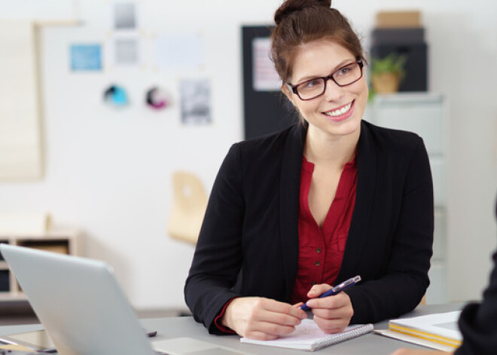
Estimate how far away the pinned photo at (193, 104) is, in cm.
482.4
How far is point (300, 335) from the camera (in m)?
1.321
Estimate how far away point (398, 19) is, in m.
4.512
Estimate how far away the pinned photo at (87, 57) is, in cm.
480.1
